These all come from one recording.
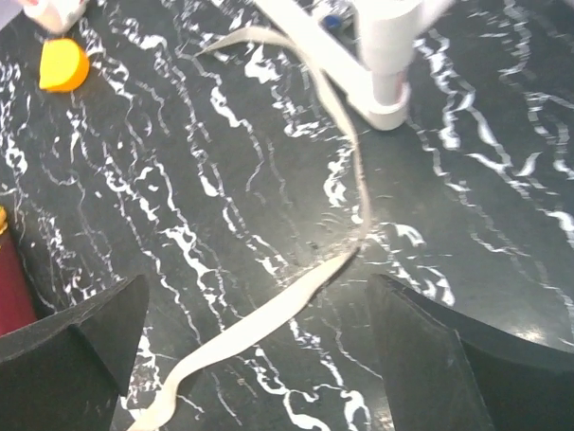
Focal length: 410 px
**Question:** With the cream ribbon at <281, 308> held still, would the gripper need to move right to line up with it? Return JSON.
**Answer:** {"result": true}

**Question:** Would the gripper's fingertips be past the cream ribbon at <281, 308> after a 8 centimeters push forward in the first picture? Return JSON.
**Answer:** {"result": false}

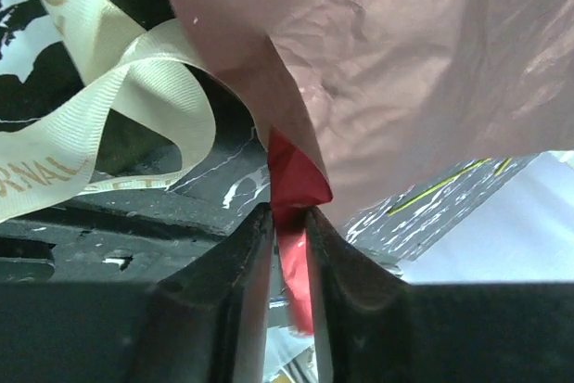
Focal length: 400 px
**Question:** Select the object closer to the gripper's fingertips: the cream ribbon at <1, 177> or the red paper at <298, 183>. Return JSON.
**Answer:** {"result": "red paper"}

